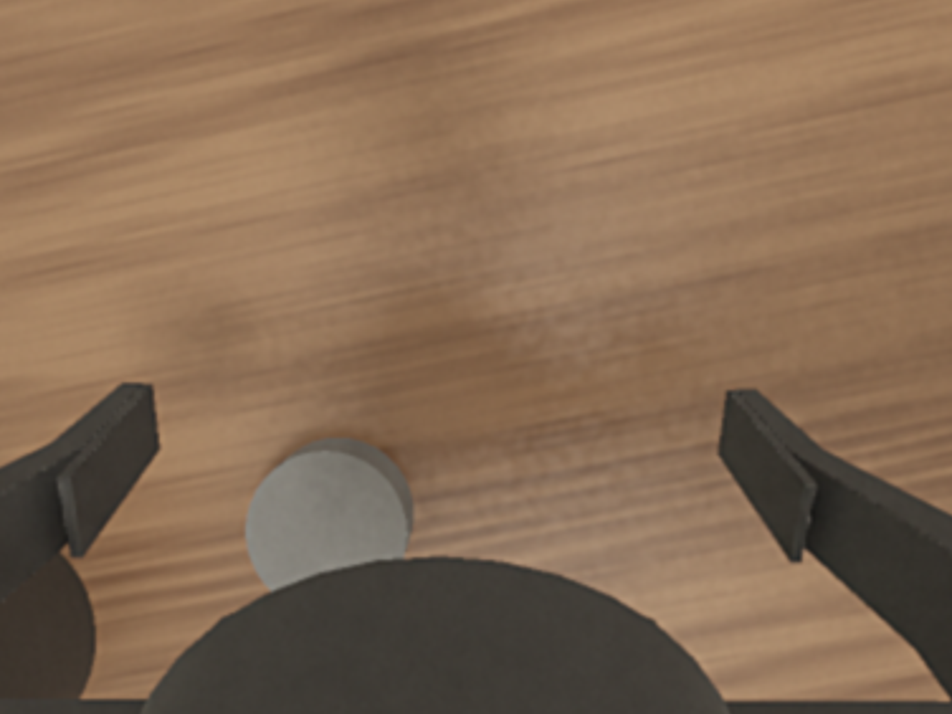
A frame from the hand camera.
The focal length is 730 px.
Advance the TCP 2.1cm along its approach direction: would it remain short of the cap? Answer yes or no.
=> Yes
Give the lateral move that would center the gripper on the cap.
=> Left 3.0cm
